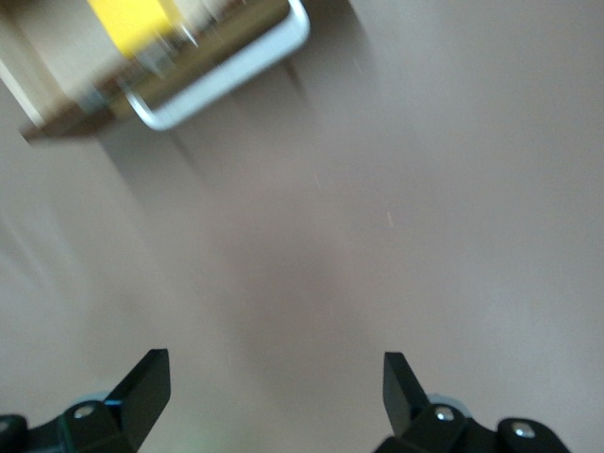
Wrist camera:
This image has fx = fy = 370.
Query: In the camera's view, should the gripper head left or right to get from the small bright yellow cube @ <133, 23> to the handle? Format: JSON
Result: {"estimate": "right"}
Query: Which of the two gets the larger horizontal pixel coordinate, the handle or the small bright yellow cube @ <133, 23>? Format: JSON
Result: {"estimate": "the handle"}
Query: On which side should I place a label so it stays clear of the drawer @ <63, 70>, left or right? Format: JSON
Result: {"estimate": "right"}
